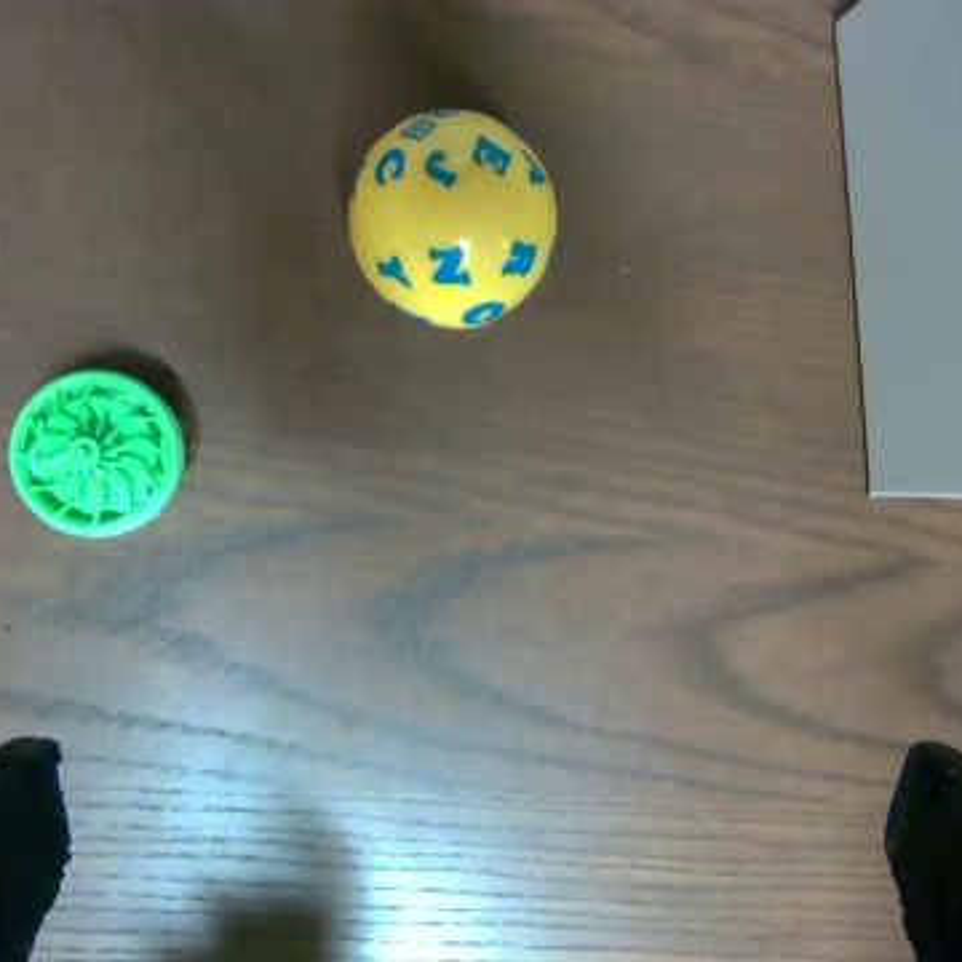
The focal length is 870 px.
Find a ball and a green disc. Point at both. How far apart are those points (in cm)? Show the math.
Ball: pixel (450, 212), depth ≈ 24.6 cm
Green disc: pixel (94, 442), depth ≈ 26.6 cm
Difference in the image plane ≈ 12.7 cm
Depth difference = 26.6 − 24.6 = 2.0 cm
Distance = √(difference in the image plane² + depth difference²) = √(12.7² + 2.0²) = 12.9 cm
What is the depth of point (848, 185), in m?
0.334
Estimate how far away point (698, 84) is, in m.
0.326
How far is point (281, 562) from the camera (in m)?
0.300
